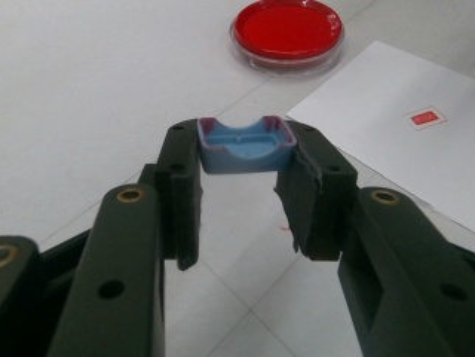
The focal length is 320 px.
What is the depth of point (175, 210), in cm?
7.2
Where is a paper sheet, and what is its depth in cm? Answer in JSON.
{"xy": [438, 149], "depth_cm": 17.5}
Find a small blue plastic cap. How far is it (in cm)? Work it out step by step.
Location: (245, 143)
Edge pixels: (201, 146), (296, 144)
Span in pixels = sqrt((296 - 201)^2 + (146 - 144)^2) = 95 px
Real span ≈ 2.3 cm
Distance = focal length * real span / span in pixels = 320 * 2.3 / 95 = 7.7 cm
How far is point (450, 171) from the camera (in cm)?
16.6
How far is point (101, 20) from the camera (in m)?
0.28
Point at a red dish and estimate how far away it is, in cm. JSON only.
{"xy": [287, 31], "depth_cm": 22.6}
